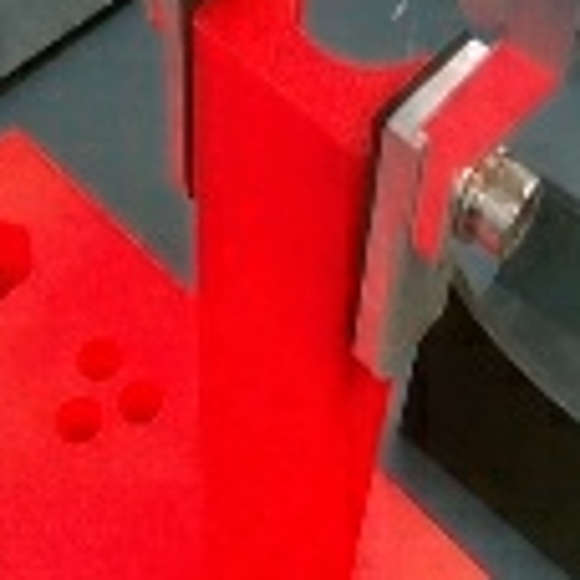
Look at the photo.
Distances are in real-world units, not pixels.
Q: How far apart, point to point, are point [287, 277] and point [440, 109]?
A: The distance is about 4.1 centimetres.
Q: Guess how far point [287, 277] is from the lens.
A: The depth is 14.3 centimetres.
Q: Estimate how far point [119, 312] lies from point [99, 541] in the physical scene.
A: It comes to 6.8 centimetres.
